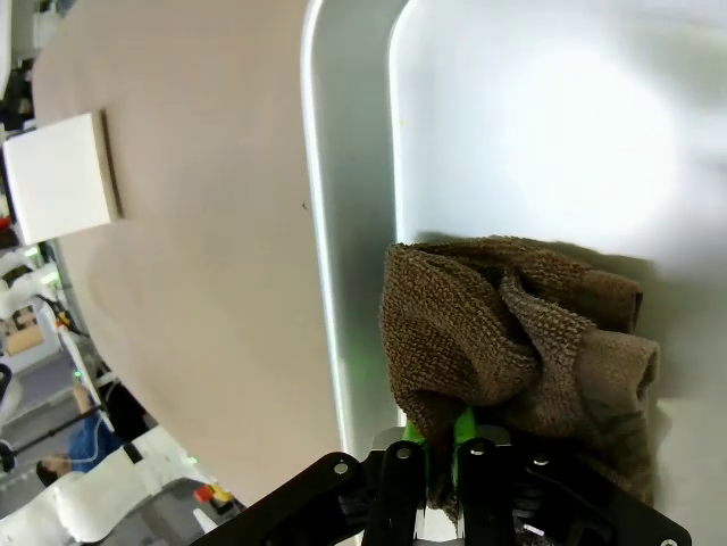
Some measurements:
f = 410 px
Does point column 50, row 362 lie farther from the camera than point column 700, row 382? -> Yep
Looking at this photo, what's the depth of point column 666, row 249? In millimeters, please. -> Approx. 90 millimetres
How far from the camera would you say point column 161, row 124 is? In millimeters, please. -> Approx. 232 millimetres
